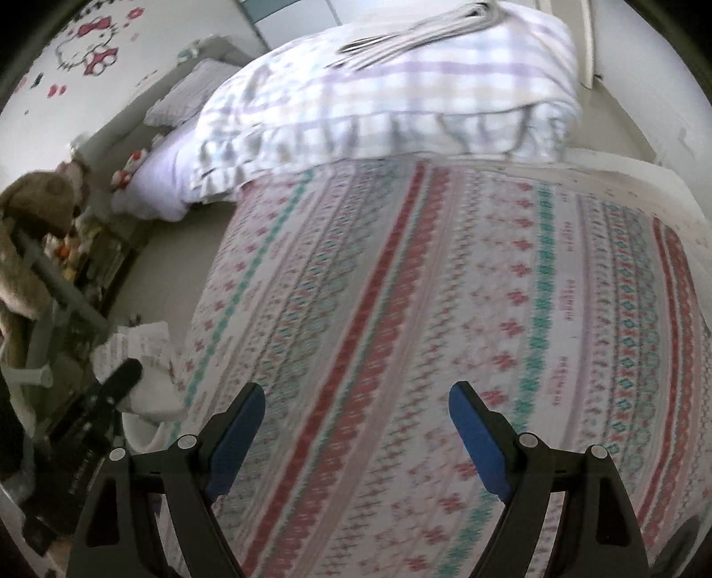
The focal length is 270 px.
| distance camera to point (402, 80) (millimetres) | 211 |
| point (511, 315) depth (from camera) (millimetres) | 199 |
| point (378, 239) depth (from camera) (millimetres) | 276 |
